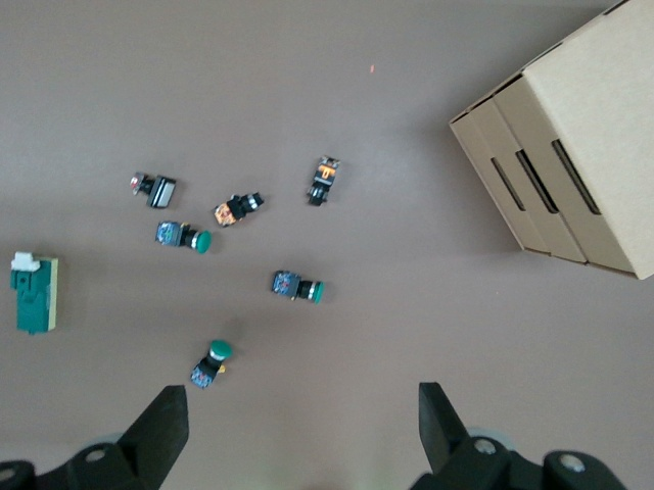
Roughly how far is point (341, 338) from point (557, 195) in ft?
1.273

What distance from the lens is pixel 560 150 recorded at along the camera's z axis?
0.394m

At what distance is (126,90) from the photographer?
0.625 meters

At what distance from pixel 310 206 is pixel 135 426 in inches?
21.15

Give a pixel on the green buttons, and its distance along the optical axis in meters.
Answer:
[298,287], 0.636 meters

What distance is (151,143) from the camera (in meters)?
0.634

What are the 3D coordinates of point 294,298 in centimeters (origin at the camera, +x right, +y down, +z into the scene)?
(-5.8, 8.6, 65.8)

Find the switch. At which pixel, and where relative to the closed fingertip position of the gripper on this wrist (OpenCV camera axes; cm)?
[34, 295], offset (-46.1, 1.9, 46.2)

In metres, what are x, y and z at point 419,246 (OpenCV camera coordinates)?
(0.147, 0.000, 0.648)

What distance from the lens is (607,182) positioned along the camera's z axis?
384 millimetres

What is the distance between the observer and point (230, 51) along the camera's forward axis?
0.617 meters

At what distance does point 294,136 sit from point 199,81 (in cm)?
17.3

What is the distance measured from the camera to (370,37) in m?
0.612

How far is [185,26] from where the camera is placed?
61.3cm

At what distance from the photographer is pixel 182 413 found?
0.148 m

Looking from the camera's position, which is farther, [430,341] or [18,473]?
[430,341]

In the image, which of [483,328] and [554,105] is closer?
[554,105]

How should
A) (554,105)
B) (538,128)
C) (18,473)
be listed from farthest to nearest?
(538,128) → (554,105) → (18,473)

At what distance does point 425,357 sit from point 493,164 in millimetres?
332

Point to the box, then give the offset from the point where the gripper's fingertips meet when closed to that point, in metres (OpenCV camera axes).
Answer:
(572, 143), offset (0.247, -0.160, 0.217)
